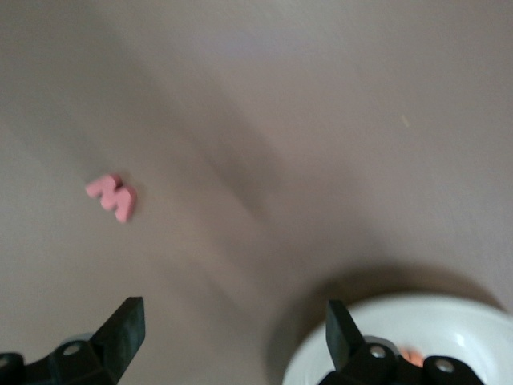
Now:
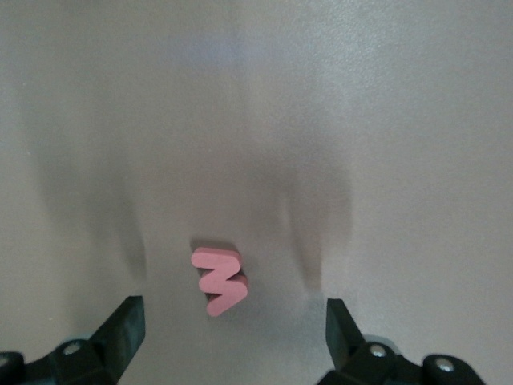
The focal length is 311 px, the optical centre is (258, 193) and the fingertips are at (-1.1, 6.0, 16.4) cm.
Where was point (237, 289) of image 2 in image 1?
[124, 196]
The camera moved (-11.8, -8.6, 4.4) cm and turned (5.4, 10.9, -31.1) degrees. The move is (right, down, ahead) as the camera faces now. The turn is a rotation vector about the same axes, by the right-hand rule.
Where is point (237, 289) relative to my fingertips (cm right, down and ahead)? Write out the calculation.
Match in image 1: (124, 196)
Lens distortion: small
Without the rotation = (124, 196) rotated by (-5.4, -10.9, 31.1) degrees = (63, 132)
Parallax in x = 63 - 237 = -174 px
Pixels from centre = 63 - 258 = -195 px
Depth = (focal length × move right - pixels from centre × move ahead) / parallax = (311 × (-11.8) - (-195) × 4.4) / (-174) = (-3669.8 - (-858)) / (-174) = -2811.8 / (-174) = 16.2 cm
Right of the camera = (x - centre x) × depth / focal length = (237 - 258) × 16.2 / 311 = -1.1 cm
Down from the camera = (y - centre y) × depth / focal length = (289 - 193) × 16.2 / 311 = 5.0 cm
Offset = (right, down, depth) - fingertips = (-1.1, 5.0, 16.2) - (-1.1, 6.0, 16.4) = (0.0, -1.0, -0.2) cm
Would closing now pinch that exact spot? maybe
